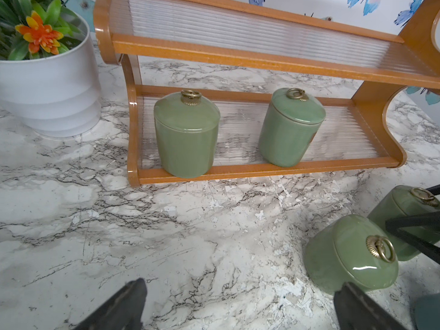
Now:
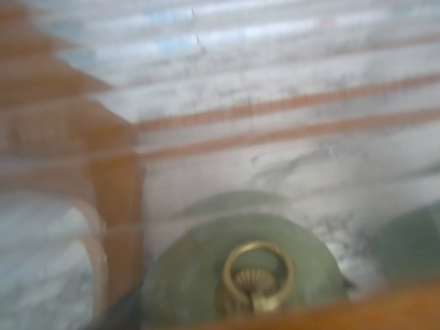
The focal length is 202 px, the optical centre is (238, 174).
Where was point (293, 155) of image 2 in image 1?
[225, 113]
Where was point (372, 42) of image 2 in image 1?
[266, 79]
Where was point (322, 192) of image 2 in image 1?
[237, 128]
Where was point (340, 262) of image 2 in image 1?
[243, 152]
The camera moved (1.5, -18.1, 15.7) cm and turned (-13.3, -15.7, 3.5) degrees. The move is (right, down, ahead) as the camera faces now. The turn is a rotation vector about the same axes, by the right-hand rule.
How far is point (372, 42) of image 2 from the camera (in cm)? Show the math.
Same point in image 1: (266, 79)
Lens distortion: small, but non-square pixels can throw off triangulation
Estimated depth ≈ 23.8 cm
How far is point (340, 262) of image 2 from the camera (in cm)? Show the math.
Same point in image 1: (243, 152)
Lens distortion: small, but non-square pixels can throw off triangulation
Estimated depth ≈ 16.0 cm
